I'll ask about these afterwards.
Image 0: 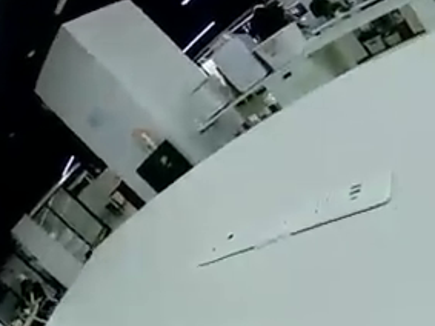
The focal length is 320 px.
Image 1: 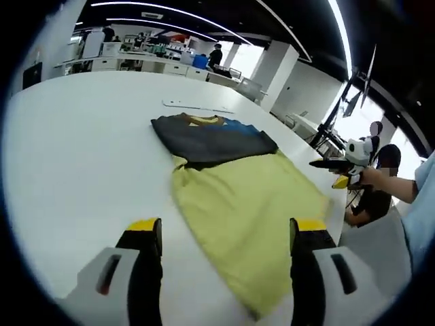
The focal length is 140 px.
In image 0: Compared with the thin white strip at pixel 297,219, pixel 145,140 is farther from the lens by two hundred fifty-seven centimetres.
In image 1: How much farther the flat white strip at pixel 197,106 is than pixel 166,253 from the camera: thirty-five centimetres.
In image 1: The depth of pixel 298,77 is four hundred three centimetres.
